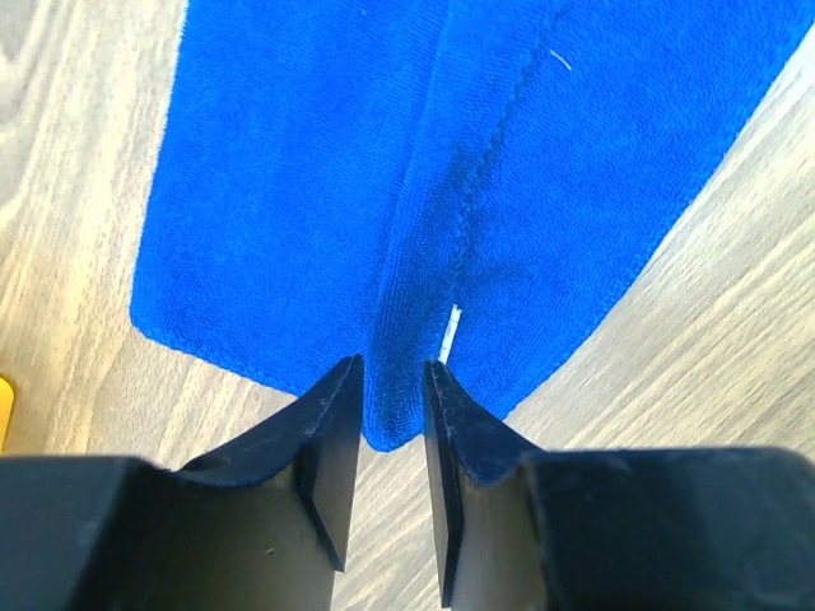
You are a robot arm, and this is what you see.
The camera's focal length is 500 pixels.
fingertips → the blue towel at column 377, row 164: 60mm.
